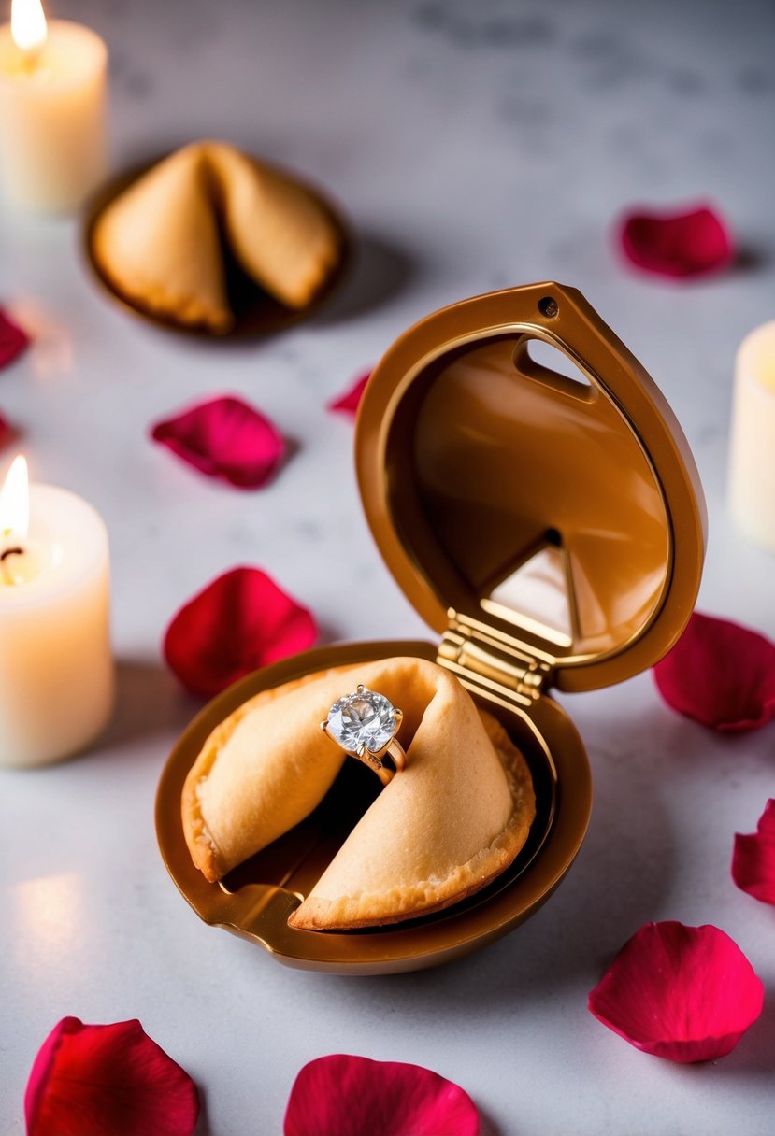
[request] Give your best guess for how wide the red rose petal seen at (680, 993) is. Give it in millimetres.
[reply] It measures about 34 millimetres.
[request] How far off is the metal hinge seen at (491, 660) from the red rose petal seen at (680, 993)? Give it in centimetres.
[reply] About 8.2 centimetres, straight-line.
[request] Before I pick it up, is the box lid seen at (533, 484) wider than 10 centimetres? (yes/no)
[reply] no
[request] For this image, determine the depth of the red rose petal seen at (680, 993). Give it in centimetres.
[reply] It's about 43.4 centimetres away.
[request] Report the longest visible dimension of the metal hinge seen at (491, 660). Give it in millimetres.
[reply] around 24 millimetres
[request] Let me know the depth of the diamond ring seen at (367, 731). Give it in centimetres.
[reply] I'd say 42.2 centimetres.
